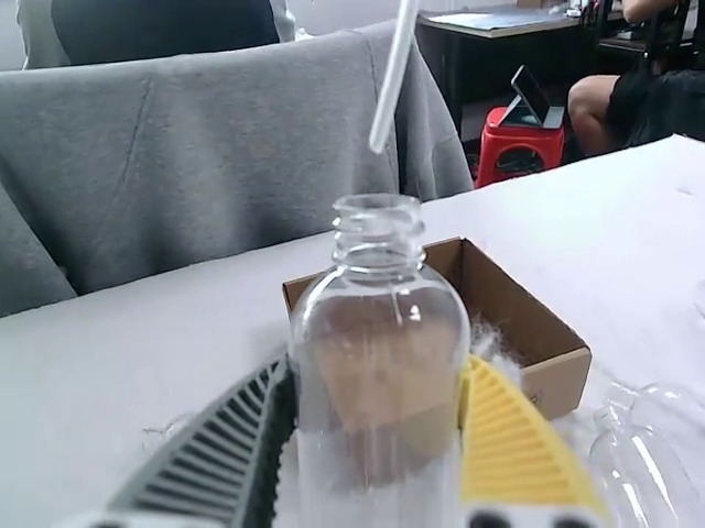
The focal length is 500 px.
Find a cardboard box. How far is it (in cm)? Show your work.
Location: (520, 316)
Endpoints: (457, 239), (579, 400)
Size in pixels = √((579 - 457)² + (400 - 239)²) = 202 px
Actual size ≈ 13.7 cm
Distance = focal length × actual size / size in pixels = 500 × 13.7 / 202 = 33.9 cm
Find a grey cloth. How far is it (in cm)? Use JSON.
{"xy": [143, 169], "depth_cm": 47.1}
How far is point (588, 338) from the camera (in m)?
0.37
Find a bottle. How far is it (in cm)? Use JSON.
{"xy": [650, 492], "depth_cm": 26.5}
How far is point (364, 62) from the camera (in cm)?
51.3
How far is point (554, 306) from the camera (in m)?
0.40
